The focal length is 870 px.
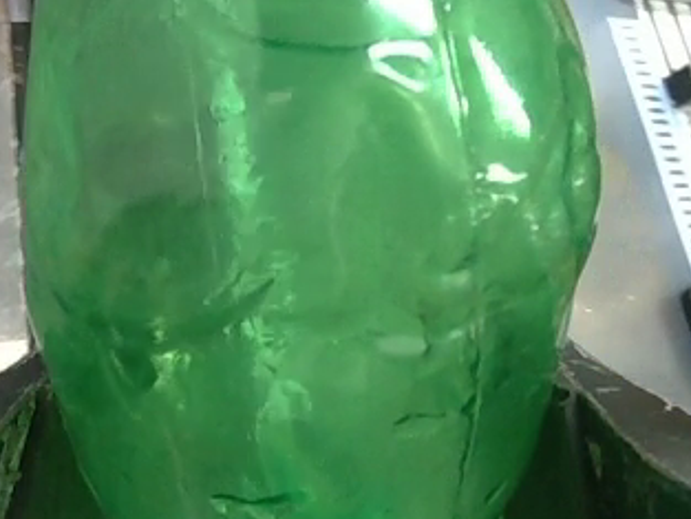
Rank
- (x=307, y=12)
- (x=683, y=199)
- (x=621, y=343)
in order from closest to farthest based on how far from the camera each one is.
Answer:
(x=307, y=12) < (x=621, y=343) < (x=683, y=199)

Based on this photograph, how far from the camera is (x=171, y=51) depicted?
2.66 inches

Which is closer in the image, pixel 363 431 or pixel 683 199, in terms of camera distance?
pixel 363 431

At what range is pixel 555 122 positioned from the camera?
0.251 ft

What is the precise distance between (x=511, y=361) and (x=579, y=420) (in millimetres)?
23

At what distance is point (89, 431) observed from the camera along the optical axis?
0.083 meters

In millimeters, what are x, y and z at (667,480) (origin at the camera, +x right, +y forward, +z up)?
(28, 77, -19)

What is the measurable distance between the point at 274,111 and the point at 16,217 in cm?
40.3

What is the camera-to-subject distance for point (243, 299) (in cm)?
6.9

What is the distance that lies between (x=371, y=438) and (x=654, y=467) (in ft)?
0.088

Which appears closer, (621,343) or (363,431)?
(363,431)

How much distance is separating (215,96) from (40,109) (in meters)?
0.020

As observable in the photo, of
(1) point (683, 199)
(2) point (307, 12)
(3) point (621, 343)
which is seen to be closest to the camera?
(2) point (307, 12)

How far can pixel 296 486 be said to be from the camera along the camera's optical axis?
77mm

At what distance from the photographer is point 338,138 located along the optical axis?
0.067 meters

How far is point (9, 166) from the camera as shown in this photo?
17.39 inches

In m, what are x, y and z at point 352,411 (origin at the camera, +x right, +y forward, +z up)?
(0.000, 0.073, -0.013)

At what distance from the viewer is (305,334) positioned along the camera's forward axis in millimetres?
70

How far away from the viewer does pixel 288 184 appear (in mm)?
67

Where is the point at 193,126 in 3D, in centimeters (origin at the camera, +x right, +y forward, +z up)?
(-1.2, 6.7, 1.0)

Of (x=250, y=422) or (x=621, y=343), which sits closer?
(x=250, y=422)
